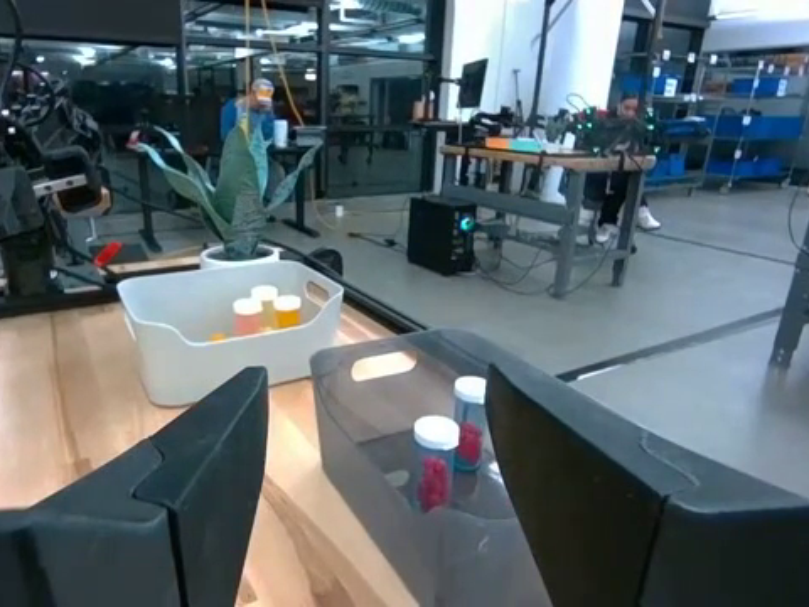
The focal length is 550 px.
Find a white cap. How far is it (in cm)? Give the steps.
Location: (435, 429)
Opposite edges: (415, 432), (459, 432)
Apparent size = 459 − 415 = 44 px
Physical size ≈ 2.5 cm
Depth = focal length × physical size / apparent size = 550 × 2.5 / 44 = 31.2 cm
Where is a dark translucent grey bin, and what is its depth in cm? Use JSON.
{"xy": [454, 548], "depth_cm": 24.7}
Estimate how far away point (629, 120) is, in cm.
306.4
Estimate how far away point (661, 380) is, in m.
2.287
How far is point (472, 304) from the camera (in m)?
3.108
